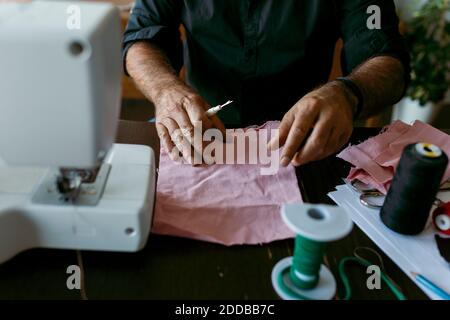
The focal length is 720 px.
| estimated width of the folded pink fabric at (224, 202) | 175 mm |
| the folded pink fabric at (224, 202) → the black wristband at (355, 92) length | 263 mm |
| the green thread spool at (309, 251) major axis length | 101 mm |
